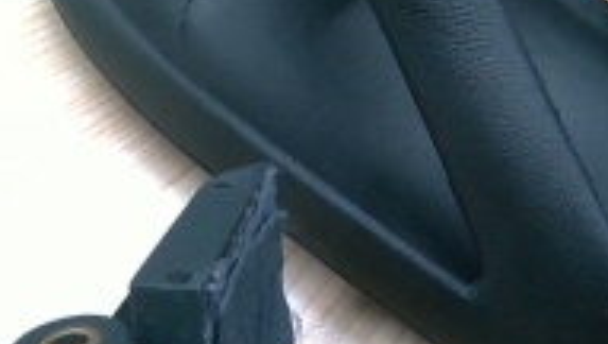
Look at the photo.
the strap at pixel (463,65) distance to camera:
13.0 cm.
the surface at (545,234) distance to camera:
12.0 cm.
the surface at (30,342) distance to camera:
7.0 cm.
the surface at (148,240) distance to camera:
16.2 cm.
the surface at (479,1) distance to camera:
13.0 cm.
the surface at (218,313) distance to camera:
7.4 cm.
